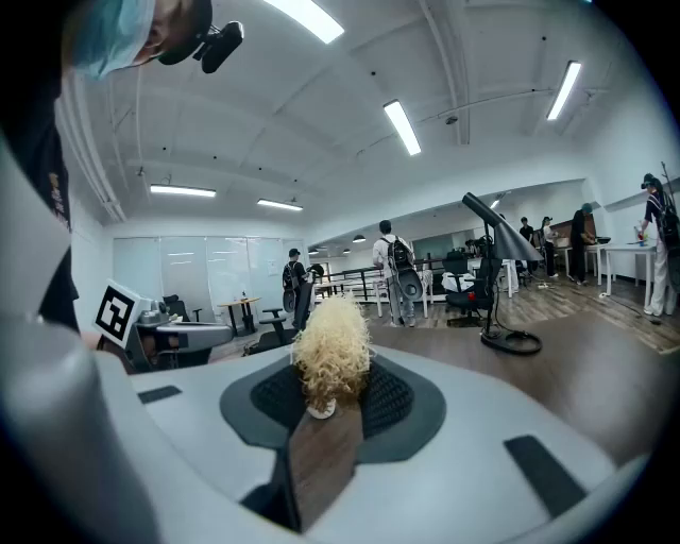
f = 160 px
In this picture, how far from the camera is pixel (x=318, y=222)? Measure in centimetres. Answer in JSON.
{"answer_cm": 520.8}
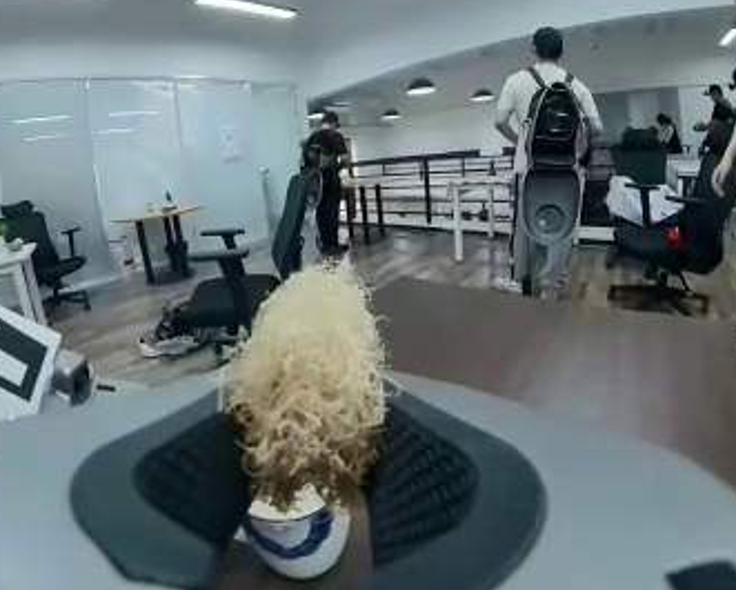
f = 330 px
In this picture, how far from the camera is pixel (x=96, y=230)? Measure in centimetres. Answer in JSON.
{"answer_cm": 291.5}
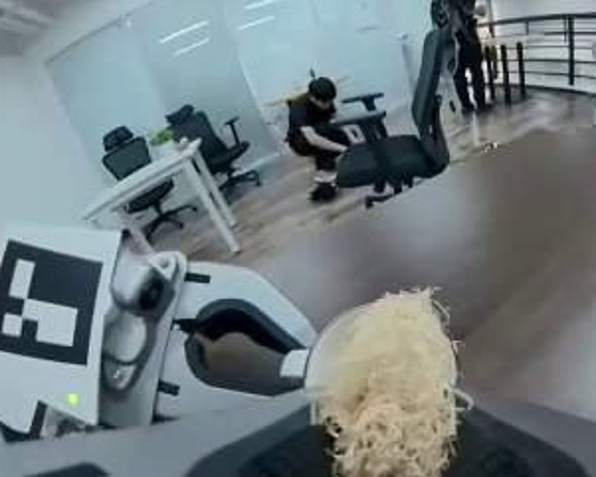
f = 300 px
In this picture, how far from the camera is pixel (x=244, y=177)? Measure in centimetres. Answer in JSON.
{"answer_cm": 356.2}
